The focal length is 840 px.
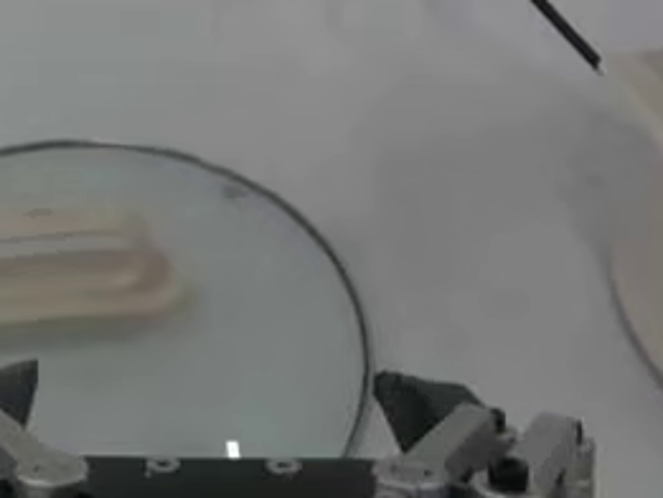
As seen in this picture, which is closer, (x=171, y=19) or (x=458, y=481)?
(x=458, y=481)

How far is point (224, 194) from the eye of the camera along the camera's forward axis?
0.442 metres

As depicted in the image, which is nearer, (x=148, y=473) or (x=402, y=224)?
(x=148, y=473)

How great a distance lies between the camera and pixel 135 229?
0.344 metres

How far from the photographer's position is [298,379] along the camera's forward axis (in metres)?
0.366

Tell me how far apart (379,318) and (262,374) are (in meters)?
0.070

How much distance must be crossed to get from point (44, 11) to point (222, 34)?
13.5cm

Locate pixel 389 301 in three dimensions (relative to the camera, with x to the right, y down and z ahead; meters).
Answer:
(0.026, 0.024, 0.417)

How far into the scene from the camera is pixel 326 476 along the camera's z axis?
165 mm

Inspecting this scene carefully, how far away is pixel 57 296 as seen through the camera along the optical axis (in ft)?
1.105

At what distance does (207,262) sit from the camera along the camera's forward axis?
405mm

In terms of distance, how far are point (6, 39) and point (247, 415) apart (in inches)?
13.77

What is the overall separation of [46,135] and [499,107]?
11.11 inches

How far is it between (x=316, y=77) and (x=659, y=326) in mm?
262

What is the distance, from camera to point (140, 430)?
0.335 m

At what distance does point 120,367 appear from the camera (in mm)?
354

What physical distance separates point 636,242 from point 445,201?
0.334ft

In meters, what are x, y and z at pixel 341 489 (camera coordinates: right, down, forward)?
(0.001, 0.044, 0.162)

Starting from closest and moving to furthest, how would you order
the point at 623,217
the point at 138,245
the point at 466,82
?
the point at 138,245 < the point at 623,217 < the point at 466,82

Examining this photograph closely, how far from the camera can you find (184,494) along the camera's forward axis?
0.155 m

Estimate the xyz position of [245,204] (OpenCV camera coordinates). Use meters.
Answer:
(-0.046, -0.023, 0.440)

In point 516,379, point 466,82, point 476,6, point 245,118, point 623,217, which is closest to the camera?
point 516,379

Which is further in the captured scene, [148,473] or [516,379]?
[516,379]
